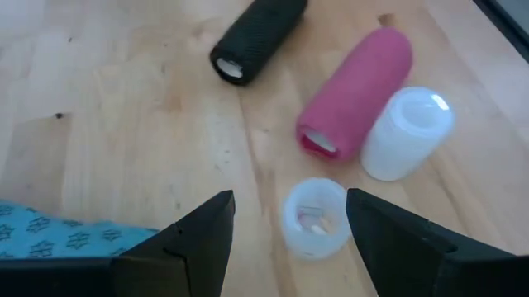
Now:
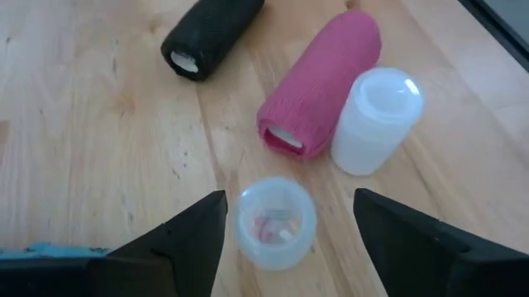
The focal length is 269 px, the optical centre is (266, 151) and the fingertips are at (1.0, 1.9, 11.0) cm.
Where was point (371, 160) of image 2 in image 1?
[399, 168]
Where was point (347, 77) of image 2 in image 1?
[380, 90]
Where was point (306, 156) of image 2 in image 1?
[339, 160]
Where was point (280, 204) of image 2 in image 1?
[314, 202]
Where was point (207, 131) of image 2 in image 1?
[248, 132]
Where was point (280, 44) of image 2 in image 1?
[317, 53]
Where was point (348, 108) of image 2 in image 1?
[382, 120]
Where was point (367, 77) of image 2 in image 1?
[402, 95]
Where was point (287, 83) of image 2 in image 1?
[325, 93]
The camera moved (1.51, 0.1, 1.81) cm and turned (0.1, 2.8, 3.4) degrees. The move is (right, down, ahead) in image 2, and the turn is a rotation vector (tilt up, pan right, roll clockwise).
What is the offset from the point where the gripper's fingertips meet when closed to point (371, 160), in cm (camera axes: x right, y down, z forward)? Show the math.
Same point in image 1: (399, 168)
Lens distortion: small
With the camera's turn undone = (399, 168) rotated by (-0.1, -2.8, -3.4) degrees = (384, 161)
Shift in x = 384 − 371 = 13 px
Pixels from centre = 384 − 266 = 118 px
Depth = (focal length × move right − pixels from centre × move ahead) ÷ shift = (269 × 1.51 − 118 × 1.81) ÷ 13 = (406.19 − 213.58) ÷ 13 = 192.61 ÷ 13 = 14.8 cm
Right of the camera = (x − centre x) × depth ÷ focal length = (371 − 266) × 14.8 ÷ 269 = 5.8 cm
Down from the camera = (y − centre y) × depth ÷ focal length = (160 − 151) × 14.8 ÷ 269 = 0.5 cm
Offset = (right, down, depth) − fingertips = (5.8, 0.5, 14.8) − (1.0, 1.9, 11.0) = (4.8, -1.4, 3.8) cm
Between the fingers? no
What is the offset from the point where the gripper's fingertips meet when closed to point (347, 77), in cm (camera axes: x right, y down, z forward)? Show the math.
Same point in image 1: (380, 90)
Lens distortion: small
With the camera's turn undone = (380, 90) rotated by (-0.1, -2.8, -3.4) degrees = (361, 85)
Shift in x = 361 − 347 = 14 px
Pixels from centre = 361 − 266 = 95 px
Depth = (focal length × move right − pixels from centre × move ahead) ÷ shift = (269 × 1.51 − 95 × 1.81) ÷ 14 = (406.19 − 171.95) ÷ 14 = 234.24 ÷ 14 = 16.7 cm
Right of the camera = (x − centre x) × depth ÷ focal length = (347 − 266) × 16.7 ÷ 269 = 5.0 cm
Down from the camera = (y − centre y) × depth ÷ focal length = (77 − 151) × 16.7 ÷ 269 = -4.6 cm
Offset = (right, down, depth) − fingertips = (5.0, -4.6, 16.7) − (1.0, 1.9, 11.0) = (4.0, -6.5, 5.7) cm
Between the fingers? no
